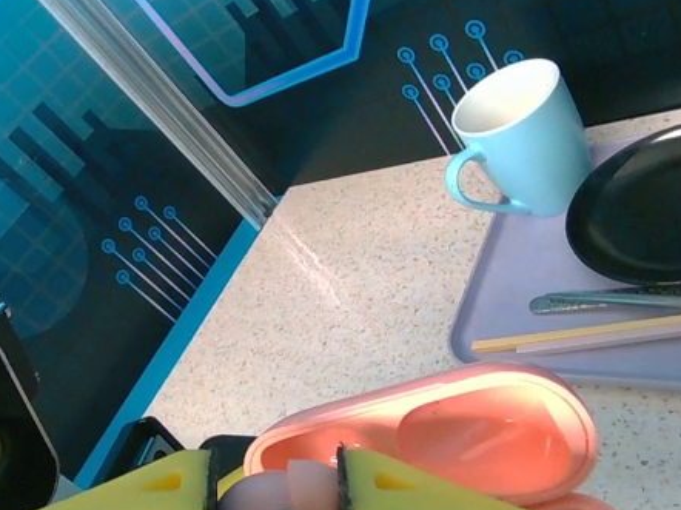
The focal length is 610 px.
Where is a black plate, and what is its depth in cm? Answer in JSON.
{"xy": [664, 211], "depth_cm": 40.7}
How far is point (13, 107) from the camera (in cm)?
69.3
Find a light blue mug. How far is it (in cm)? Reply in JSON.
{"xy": [518, 124], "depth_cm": 42.1}
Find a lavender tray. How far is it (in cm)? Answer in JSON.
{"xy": [524, 262], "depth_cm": 46.9}
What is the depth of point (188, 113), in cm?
80.8
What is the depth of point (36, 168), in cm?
70.5
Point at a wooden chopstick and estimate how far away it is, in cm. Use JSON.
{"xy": [661, 327], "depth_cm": 35.5}
